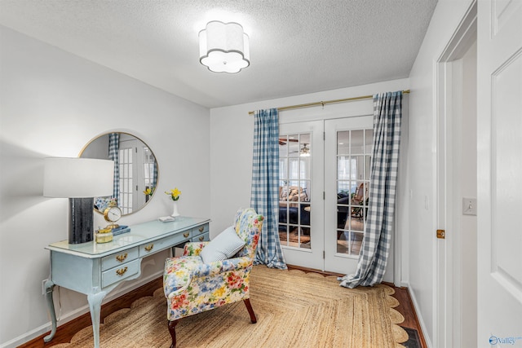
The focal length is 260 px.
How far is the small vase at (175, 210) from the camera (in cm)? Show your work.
Edge pixels: (176, 200), (174, 217)
True size ~ 20.6 cm
Size in pixels = sqrt((176 - 174)**2 + (217 - 200)**2) = 17 px
Depth = focal length * true size / size in pixels = 260 * 20.6 / 17 = 315.1 cm
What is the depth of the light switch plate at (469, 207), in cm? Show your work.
Edge pixels: (469, 197), (469, 215)
True size ~ 11.3 cm
Size in pixels = 215 - 197 = 18 px
Depth = focal length * true size / size in pixels = 260 * 11.3 / 18 = 163.2 cm
